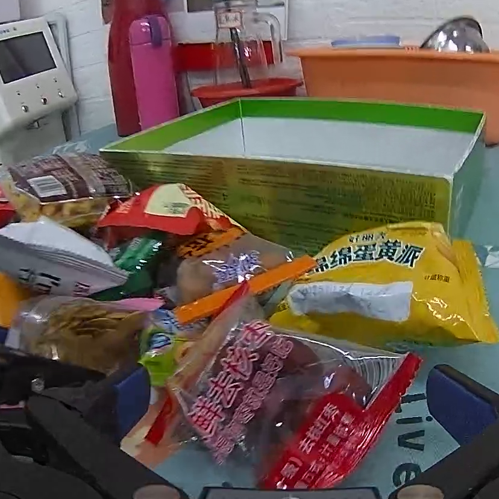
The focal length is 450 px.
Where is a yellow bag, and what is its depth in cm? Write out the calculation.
Position in the image: (386, 281)
Edge pixels: (289, 287), (484, 281)
Apparent size = √((484 - 289)² + (287 - 281)²) = 195 px
Real size ≈ 8.5 cm
Depth = focal length · real size / apparent size = 450 · 8.5 / 195 = 19.6 cm
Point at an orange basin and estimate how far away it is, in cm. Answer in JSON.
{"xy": [416, 76], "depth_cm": 47.1}
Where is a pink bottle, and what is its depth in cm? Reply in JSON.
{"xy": [153, 70], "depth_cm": 59.9}
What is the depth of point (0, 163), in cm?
72.6
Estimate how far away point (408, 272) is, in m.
0.179
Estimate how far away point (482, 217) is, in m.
0.333
